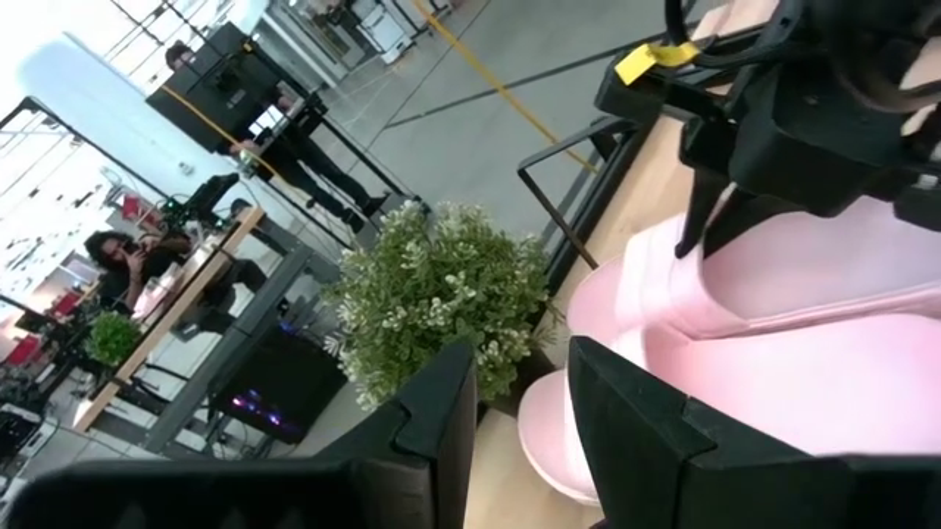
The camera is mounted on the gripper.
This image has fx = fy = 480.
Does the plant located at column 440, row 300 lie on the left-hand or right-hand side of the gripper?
left
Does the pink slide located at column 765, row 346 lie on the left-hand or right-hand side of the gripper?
right
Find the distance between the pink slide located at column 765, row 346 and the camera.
~0.271 m
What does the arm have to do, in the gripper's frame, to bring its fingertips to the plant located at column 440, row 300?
left 0.035 m, down 0.081 m and forward 0.214 m
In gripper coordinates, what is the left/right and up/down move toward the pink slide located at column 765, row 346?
right 0.157 m and down 0.079 m
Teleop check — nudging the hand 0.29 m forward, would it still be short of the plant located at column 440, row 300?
nope
